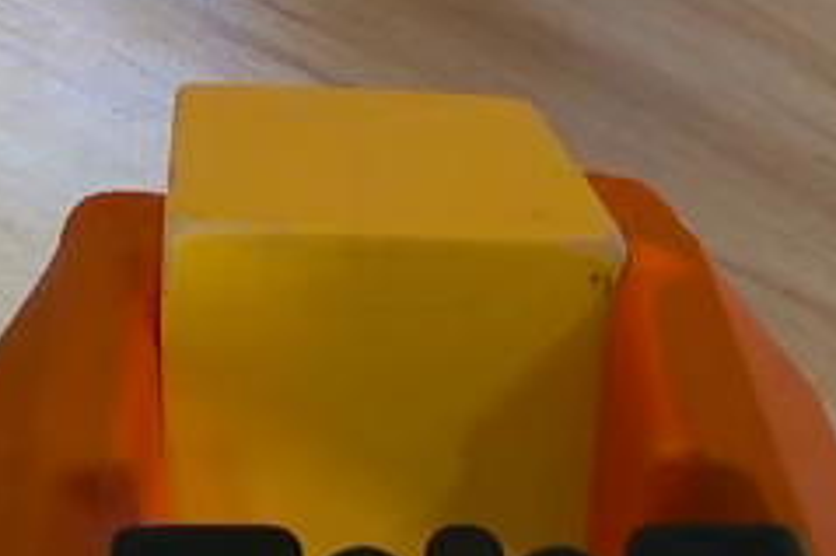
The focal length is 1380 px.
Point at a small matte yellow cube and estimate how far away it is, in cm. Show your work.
Position in the image: (390, 271)
Edges: (164, 319), (604, 344)
Size in the image = sqrt((604 - 164)**2 + (344 - 319)**2) = 441 px
Actual size ~ 4.0 cm
Distance from the camera = focal length * actual size / size in the image = 1380 * 4.0 / 441 = 12.5 cm
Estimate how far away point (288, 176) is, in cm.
12.8
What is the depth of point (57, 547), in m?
0.096
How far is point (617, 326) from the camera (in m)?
0.123
